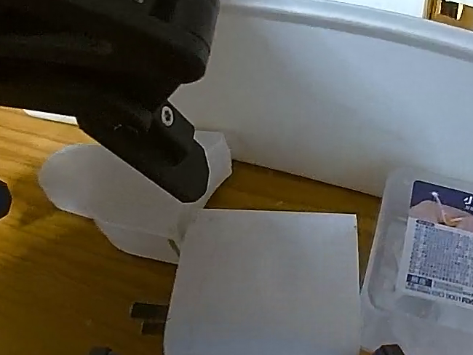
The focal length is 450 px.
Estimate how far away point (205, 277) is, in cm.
13.1
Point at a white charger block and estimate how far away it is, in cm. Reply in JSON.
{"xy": [263, 308], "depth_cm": 12.4}
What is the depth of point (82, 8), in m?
0.069
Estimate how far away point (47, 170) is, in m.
0.187
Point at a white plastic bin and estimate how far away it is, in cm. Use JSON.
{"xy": [332, 81], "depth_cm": 13.7}
